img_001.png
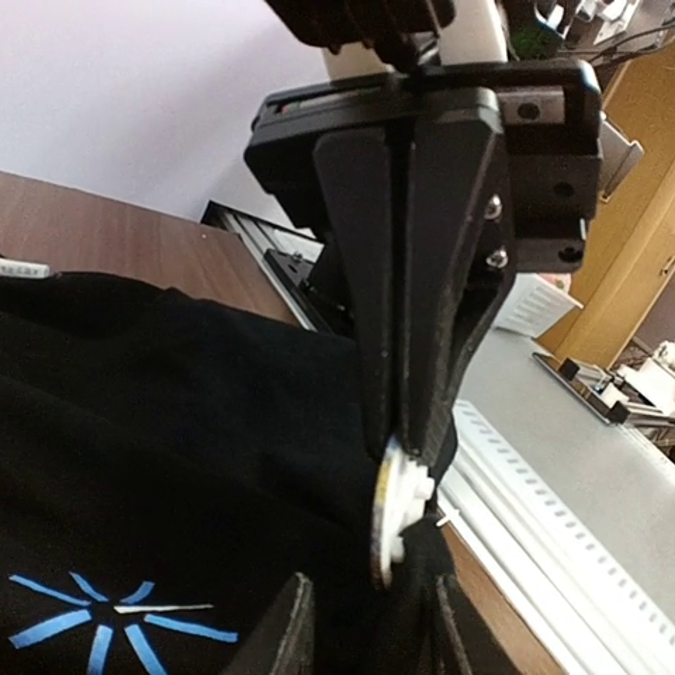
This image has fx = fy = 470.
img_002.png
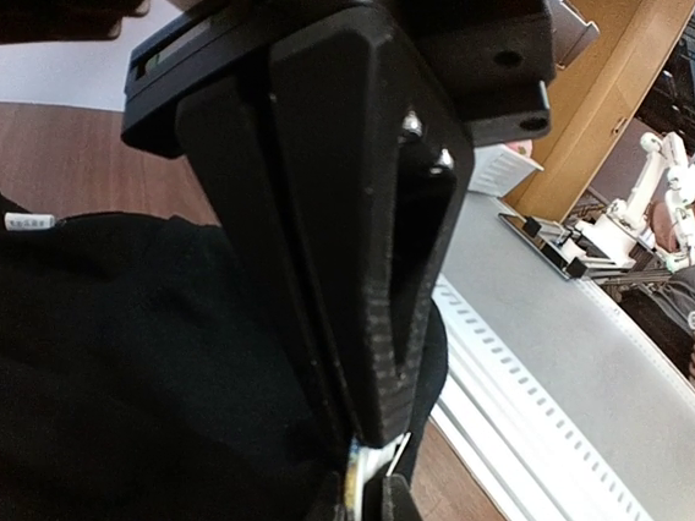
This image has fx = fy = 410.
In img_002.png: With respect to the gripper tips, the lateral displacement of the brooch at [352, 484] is 0.2 cm to the left.
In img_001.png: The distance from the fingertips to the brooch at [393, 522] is 1.7 cm.
